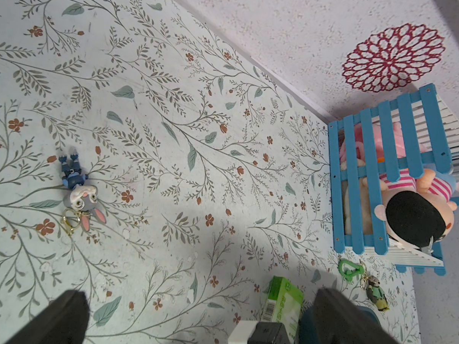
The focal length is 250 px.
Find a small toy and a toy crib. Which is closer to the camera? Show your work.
Small toy: pixel (80, 202), depth ≈ 26.4 cm
Toy crib: pixel (433, 129), depth ≈ 46.7 cm
Compare the depths: 26.4 < 46.7
Answer: small toy
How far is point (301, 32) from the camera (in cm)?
51.0
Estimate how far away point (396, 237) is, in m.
0.485
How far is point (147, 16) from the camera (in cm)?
41.0
